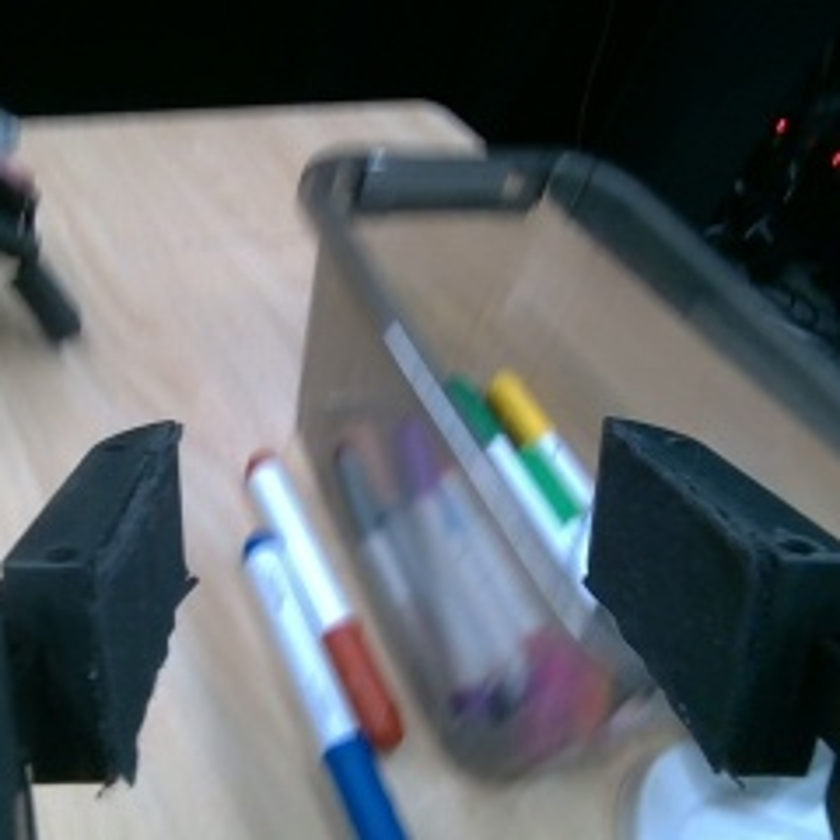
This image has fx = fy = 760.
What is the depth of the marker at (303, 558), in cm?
31.6
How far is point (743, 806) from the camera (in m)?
0.277
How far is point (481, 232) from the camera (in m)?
0.355
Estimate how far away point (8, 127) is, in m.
0.292
